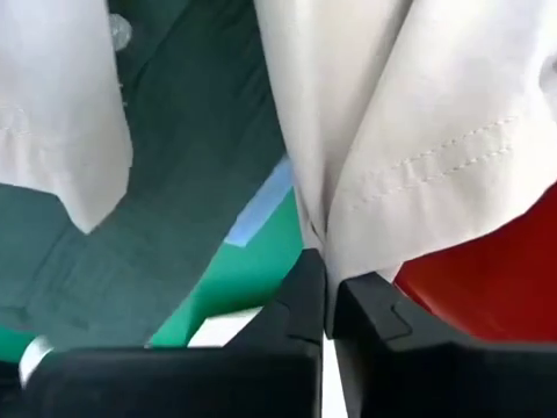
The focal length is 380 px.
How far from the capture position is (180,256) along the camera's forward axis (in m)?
0.154

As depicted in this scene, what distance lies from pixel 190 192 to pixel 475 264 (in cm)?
16.6

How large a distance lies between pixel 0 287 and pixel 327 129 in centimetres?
12.6

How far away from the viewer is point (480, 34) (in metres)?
0.104

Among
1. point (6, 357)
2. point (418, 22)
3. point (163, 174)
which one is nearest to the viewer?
point (418, 22)

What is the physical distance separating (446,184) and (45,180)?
117mm

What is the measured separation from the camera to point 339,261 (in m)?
0.091

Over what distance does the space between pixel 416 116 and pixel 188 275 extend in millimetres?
110

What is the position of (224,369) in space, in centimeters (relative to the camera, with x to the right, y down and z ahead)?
(-0.5, 1.4, 3.3)

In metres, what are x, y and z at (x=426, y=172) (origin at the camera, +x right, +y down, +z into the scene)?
(0.041, -0.010, 0.103)

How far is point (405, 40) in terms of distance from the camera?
4.00 inches

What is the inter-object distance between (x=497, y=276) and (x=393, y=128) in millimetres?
138

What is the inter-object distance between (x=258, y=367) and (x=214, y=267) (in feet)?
0.866

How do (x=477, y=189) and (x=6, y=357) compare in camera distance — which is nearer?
(x=477, y=189)

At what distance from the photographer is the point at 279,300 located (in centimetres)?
7.2

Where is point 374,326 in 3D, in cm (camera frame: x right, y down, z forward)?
(1.6, 2.0, 6.3)

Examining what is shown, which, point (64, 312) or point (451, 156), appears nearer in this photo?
point (451, 156)

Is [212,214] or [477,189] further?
[212,214]

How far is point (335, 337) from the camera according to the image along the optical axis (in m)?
0.090

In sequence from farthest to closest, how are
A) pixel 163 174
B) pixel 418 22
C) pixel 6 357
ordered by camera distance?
pixel 6 357
pixel 163 174
pixel 418 22

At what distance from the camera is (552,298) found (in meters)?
0.163

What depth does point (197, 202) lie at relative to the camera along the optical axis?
14.9 cm

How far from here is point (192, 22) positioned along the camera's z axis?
0.125 metres
